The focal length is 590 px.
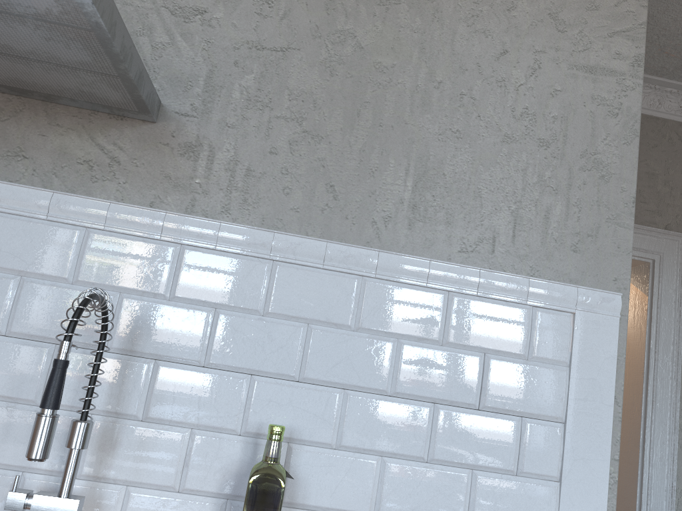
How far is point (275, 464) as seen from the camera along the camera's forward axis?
106 centimetres

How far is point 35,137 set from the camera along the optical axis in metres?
1.26

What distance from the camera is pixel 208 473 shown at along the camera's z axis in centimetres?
114

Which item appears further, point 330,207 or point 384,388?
point 330,207

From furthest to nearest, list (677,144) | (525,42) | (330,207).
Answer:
(677,144) → (525,42) → (330,207)

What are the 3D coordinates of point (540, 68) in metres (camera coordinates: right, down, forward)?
(0.43, -0.46, 1.45)

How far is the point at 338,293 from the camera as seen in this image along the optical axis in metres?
1.24

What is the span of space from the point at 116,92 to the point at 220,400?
64 cm

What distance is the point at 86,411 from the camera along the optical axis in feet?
3.43

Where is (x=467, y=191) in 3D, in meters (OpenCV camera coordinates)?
(0.23, -0.15, 1.36)

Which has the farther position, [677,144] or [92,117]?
[677,144]

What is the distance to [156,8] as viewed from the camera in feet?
4.41

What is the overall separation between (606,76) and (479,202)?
1.57 feet

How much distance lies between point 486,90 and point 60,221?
0.99 metres

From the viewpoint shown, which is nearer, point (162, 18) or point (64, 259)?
point (64, 259)

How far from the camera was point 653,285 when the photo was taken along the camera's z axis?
3.52 metres

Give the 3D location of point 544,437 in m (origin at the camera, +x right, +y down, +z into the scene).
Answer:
(0.37, 0.38, 1.24)

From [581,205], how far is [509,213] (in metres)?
0.18

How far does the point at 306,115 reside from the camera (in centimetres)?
135

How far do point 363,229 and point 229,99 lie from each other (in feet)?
1.38

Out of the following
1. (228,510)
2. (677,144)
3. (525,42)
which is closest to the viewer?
(228,510)

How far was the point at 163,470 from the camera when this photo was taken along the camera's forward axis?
113cm

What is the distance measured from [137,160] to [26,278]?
1.07 ft
